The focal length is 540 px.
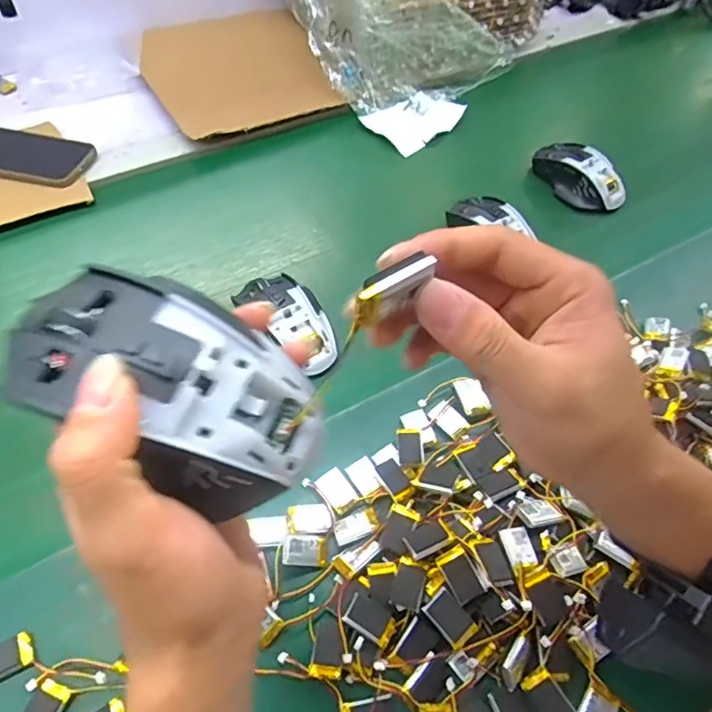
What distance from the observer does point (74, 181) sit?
2.004 feet

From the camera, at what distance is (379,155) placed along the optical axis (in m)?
0.702

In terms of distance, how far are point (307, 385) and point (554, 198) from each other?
560 mm

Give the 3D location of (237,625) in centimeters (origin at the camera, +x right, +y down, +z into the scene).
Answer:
(-4.3, 9.8, 19.7)

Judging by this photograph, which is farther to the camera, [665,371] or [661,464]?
[665,371]

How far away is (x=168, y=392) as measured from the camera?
0.589ft

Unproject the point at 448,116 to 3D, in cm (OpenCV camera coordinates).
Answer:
(12.4, -32.1, 72.4)

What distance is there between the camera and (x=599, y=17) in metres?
1.033

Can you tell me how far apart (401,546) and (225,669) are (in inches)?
7.67

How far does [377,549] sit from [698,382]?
0.317m

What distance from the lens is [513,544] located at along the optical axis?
0.359 meters

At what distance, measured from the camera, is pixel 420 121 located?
2.406 feet

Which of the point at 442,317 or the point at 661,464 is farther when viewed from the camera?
the point at 661,464

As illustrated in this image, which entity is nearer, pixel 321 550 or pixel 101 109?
pixel 321 550

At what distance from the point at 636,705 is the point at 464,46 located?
2.621 feet

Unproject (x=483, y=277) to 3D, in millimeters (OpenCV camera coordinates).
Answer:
(52, -32, 221)

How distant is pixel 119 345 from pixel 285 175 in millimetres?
554

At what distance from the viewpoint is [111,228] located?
60.6 cm

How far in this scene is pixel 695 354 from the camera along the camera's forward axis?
1.580 feet

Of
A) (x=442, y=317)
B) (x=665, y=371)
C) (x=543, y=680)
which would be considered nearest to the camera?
(x=442, y=317)

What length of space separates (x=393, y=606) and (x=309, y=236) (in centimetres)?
39.0

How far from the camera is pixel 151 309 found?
19.4 cm

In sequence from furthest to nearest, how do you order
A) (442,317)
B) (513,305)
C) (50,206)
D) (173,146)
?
(173,146) > (50,206) > (513,305) > (442,317)
